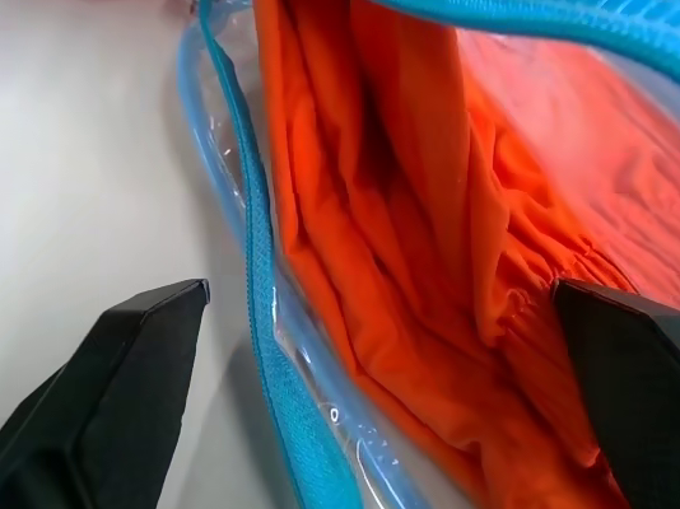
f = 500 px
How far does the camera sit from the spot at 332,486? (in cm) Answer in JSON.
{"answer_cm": 9.2}
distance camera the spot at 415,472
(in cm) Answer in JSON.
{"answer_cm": 9.8}
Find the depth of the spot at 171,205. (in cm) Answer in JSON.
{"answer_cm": 12.9}
